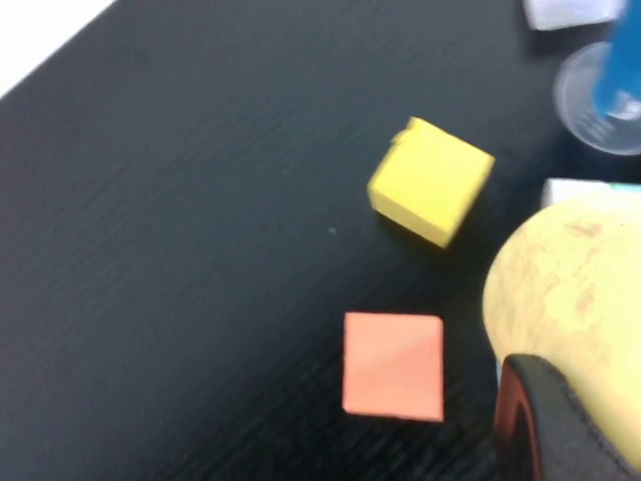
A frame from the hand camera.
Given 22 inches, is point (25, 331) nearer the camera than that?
yes
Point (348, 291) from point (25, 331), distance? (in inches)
roughly 6.5 inches
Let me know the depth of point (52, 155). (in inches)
roughly 13.3 inches
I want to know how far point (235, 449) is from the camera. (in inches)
roughly 11.1 inches
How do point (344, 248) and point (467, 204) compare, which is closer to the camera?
point (467, 204)
